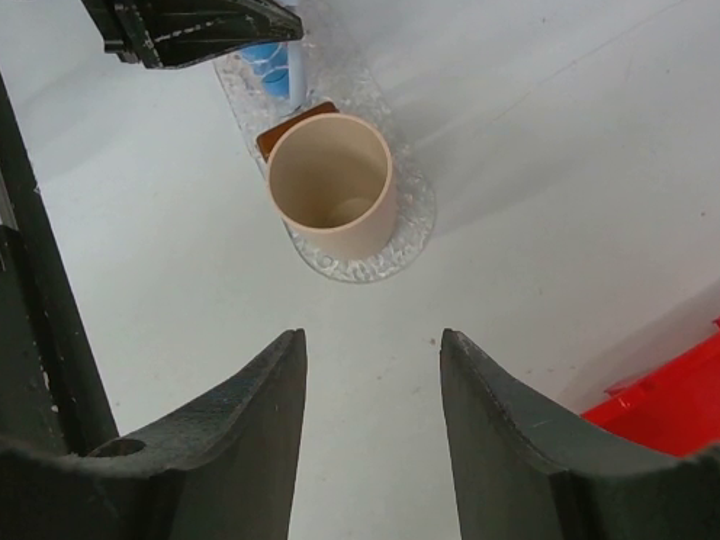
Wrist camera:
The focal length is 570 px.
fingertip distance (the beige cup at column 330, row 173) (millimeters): 270
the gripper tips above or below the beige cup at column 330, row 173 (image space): below
